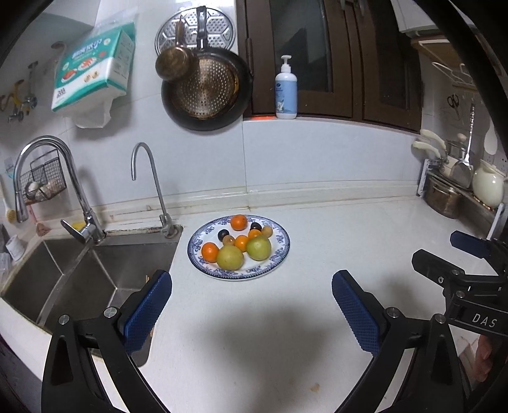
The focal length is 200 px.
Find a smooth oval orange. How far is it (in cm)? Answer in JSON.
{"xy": [209, 250], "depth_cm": 35.9}
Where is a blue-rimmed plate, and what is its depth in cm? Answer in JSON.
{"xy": [253, 268], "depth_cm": 34.7}
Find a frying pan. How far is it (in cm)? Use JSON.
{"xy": [214, 95], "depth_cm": 37.9}
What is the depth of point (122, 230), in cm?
50.5
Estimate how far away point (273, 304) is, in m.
0.29
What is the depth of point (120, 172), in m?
0.48
